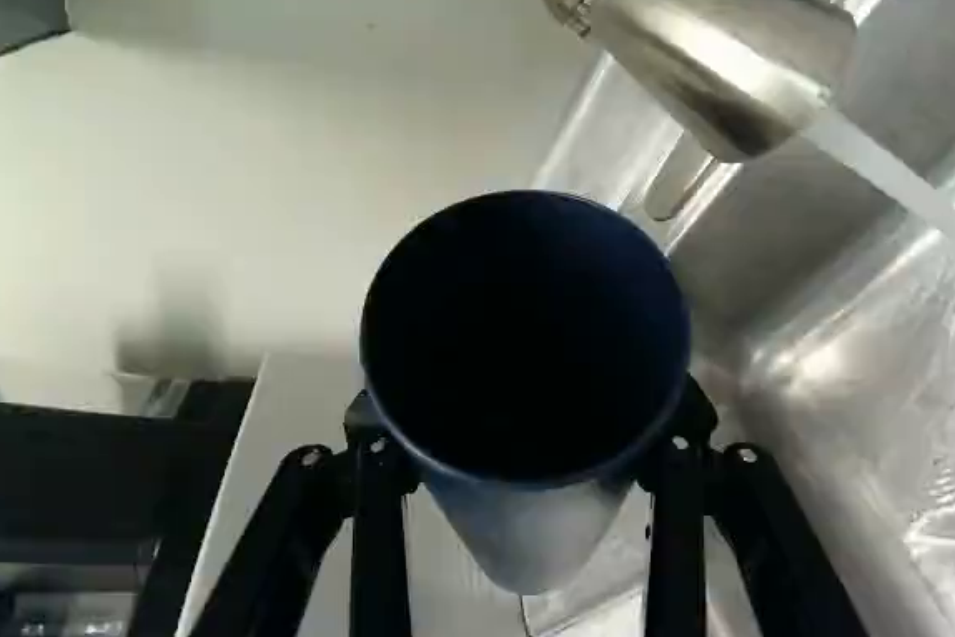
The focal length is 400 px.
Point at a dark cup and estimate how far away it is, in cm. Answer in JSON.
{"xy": [465, 321], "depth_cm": 15.2}
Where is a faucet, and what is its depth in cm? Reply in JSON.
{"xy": [741, 55], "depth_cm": 11.7}
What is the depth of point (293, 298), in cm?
52.4
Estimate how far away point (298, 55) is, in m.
0.355
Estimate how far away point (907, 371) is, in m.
0.366
